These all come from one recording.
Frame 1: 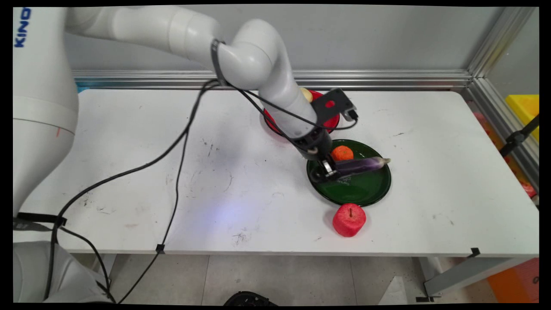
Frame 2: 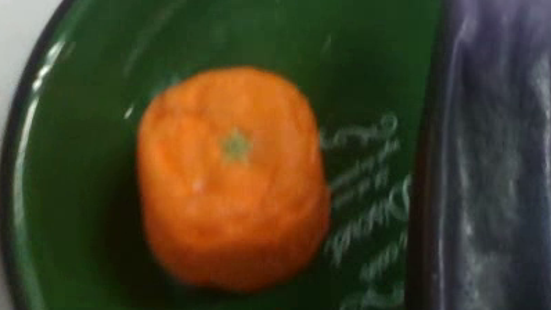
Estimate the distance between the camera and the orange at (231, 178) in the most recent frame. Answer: 8.6 inches
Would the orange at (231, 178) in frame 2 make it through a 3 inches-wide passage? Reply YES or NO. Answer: YES
